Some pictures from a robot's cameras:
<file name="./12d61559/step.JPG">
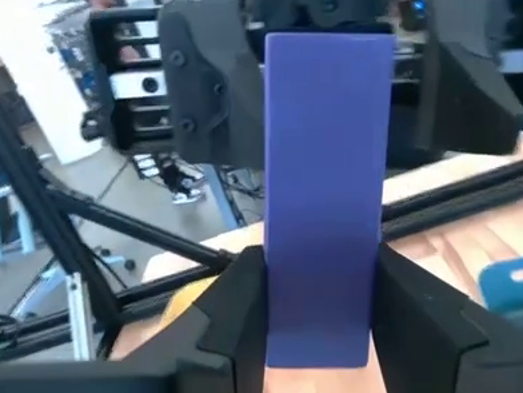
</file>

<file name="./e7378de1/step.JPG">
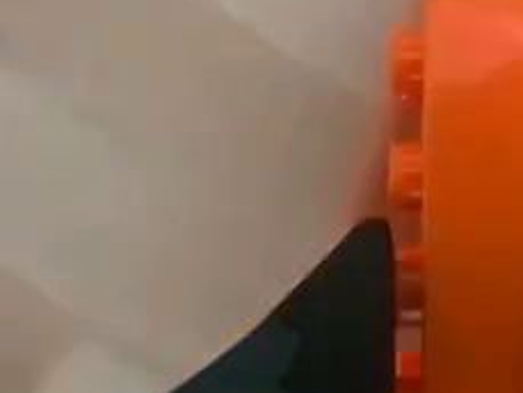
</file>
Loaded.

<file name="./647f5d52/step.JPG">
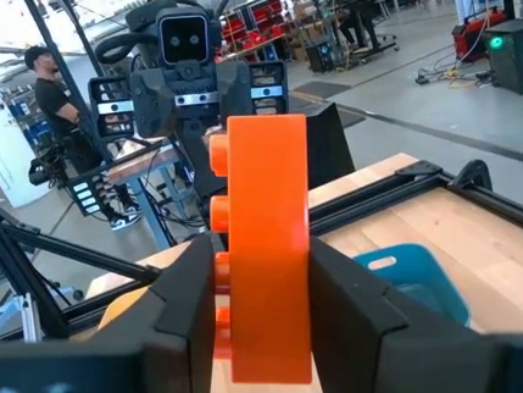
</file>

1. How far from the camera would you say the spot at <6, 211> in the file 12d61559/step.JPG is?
~230.4 centimetres
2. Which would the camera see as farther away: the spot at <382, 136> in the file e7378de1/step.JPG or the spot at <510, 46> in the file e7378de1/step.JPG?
the spot at <382, 136> in the file e7378de1/step.JPG
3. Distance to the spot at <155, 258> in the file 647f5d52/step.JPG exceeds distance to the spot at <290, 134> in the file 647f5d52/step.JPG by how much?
~72.0 centimetres
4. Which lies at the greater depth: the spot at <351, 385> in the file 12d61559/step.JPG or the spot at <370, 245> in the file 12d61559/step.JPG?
the spot at <351, 385> in the file 12d61559/step.JPG
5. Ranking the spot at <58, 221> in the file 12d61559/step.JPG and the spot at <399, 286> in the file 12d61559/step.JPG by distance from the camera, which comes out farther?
the spot at <58, 221> in the file 12d61559/step.JPG
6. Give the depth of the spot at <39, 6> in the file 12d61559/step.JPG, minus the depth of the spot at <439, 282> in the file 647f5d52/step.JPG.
422.2 centimetres
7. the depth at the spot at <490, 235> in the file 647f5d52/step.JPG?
~55.5 centimetres
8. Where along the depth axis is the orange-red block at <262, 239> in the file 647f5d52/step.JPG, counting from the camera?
~9.8 centimetres
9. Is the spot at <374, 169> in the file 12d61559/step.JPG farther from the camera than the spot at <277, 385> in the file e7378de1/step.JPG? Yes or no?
yes
